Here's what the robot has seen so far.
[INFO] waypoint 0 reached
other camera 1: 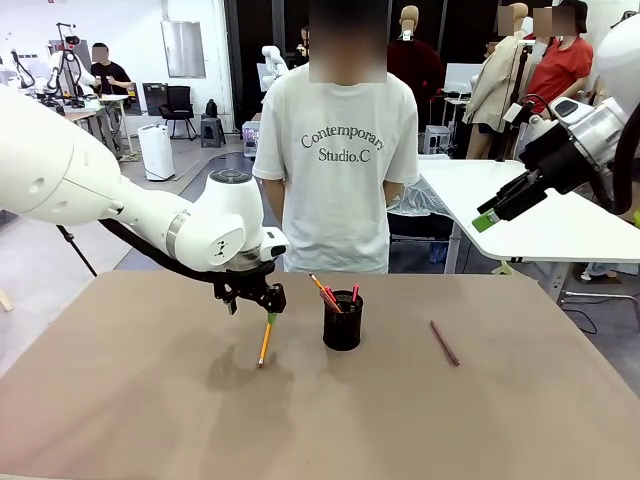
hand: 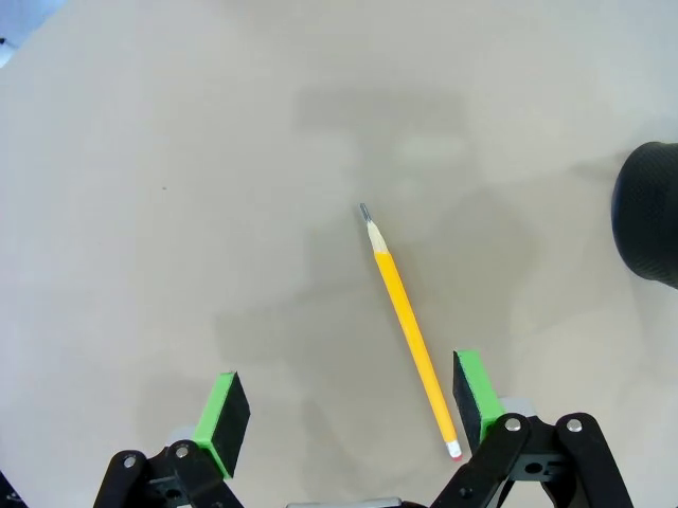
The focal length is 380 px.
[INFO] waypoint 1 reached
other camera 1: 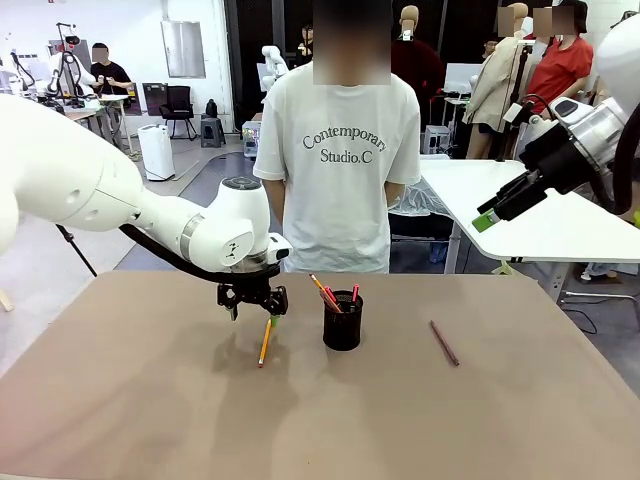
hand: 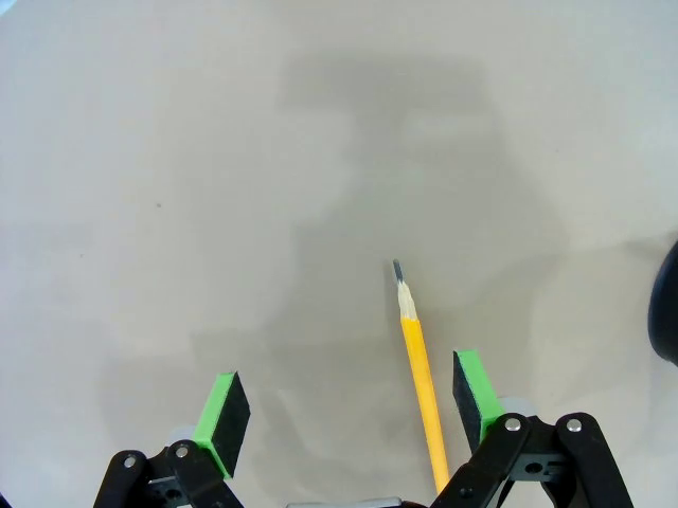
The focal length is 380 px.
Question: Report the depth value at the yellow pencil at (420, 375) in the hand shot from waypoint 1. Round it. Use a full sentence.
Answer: From the lens, the yellow pencil at (420, 375) in the hand shot from waypoint 1 is about 16cm away.

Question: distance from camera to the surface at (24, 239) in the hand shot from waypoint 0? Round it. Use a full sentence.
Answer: From where the picture was taken, the surface at (24, 239) in the hand shot from waypoint 0 is about 20cm away.

